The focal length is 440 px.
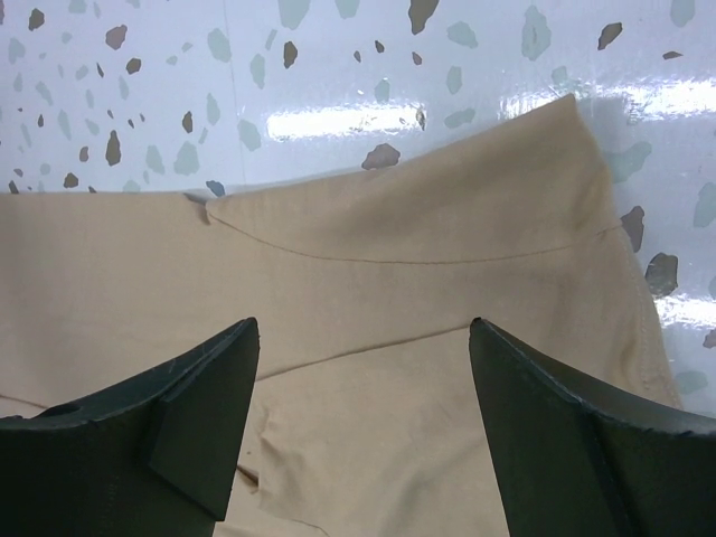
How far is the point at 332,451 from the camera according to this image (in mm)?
293

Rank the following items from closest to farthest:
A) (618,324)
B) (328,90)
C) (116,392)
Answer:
(116,392) → (618,324) → (328,90)

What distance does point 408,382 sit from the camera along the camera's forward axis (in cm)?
25.1

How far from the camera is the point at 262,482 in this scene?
0.327m

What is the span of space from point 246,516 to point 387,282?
248 mm

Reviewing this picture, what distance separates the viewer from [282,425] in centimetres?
30.5

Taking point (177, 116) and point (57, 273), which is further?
point (57, 273)

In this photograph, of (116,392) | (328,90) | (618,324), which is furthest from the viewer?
(328,90)

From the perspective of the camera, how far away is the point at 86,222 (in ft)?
1.090

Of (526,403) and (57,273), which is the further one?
(57,273)

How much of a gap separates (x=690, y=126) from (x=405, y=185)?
11.8 cm

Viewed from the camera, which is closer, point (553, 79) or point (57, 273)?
point (553, 79)

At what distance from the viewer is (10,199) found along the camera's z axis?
36.7 cm

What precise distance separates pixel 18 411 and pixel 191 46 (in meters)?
0.454

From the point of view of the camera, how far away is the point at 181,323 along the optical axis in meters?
0.319

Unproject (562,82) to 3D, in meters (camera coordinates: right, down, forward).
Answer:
(0.080, -0.079, 0.179)

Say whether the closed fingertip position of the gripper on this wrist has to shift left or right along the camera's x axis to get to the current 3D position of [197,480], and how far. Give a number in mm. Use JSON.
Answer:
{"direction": "left", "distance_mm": 36}

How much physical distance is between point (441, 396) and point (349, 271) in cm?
8.6

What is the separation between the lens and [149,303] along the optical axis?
32.8 cm

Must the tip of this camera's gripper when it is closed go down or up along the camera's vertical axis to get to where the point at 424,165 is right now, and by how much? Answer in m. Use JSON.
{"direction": "up", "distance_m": 0.071}

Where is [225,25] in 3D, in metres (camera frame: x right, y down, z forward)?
(-0.077, -0.135, 0.235)

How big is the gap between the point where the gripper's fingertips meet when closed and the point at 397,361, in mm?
107

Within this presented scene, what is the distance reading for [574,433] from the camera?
0.247 ft

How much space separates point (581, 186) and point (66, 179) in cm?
35.0

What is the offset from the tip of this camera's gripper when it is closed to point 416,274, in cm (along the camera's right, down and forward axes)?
(2.7, -1.8, 8.1)

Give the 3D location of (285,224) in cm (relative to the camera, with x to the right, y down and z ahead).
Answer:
(-4.7, -3.0, 25.5)

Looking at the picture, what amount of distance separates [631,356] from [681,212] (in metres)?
0.067
